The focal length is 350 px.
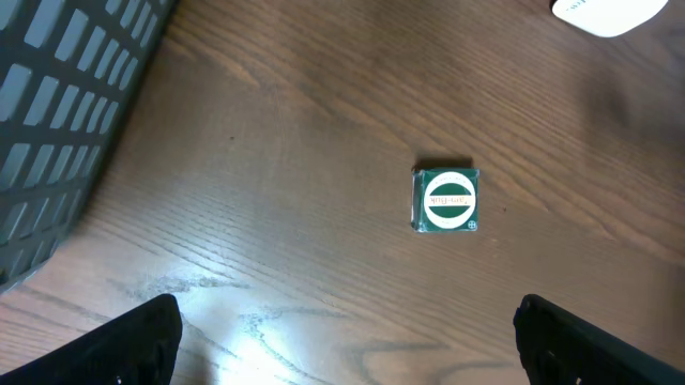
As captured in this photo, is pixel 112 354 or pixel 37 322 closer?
pixel 112 354

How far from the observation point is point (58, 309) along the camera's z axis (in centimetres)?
31.2

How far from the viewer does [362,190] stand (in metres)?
0.35

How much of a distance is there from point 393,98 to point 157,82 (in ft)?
0.73

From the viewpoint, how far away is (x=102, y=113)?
0.810ft

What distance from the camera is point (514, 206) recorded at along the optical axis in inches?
15.19

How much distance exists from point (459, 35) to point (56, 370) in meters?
0.40

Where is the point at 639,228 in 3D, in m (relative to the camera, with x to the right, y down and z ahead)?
(0.358, 0.043, 0.418)

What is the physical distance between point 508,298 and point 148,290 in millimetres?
378

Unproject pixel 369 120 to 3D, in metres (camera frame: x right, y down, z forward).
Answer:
(0.025, -0.074, 0.351)

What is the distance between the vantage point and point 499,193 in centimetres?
38.2

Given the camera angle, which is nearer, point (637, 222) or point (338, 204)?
point (338, 204)

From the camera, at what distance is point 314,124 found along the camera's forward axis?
1.120 feet

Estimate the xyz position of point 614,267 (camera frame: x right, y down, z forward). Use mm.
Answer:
(326, 90, 415)

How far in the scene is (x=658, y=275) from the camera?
0.43 m

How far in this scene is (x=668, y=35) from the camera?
1.339 feet

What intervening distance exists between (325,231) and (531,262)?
0.24m

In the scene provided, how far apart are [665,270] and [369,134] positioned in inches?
16.21

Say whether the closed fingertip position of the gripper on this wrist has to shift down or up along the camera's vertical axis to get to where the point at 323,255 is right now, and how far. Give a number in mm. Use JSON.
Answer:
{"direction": "down", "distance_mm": 29}

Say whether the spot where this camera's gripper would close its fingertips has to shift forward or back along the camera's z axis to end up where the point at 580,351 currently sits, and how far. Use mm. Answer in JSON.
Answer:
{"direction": "back", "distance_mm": 28}

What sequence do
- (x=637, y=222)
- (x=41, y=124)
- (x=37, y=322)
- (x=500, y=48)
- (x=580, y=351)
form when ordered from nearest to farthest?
1. (x=580, y=351)
2. (x=41, y=124)
3. (x=37, y=322)
4. (x=500, y=48)
5. (x=637, y=222)

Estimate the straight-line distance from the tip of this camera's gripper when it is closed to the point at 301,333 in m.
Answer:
0.28

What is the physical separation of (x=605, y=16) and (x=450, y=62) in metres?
0.17

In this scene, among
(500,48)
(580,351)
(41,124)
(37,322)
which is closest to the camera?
(580,351)

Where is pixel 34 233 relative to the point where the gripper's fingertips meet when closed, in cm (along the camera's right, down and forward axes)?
(-20.2, -0.7, 13.0)

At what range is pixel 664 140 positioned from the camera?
41.7cm

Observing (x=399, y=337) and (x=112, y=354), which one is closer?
(x=112, y=354)
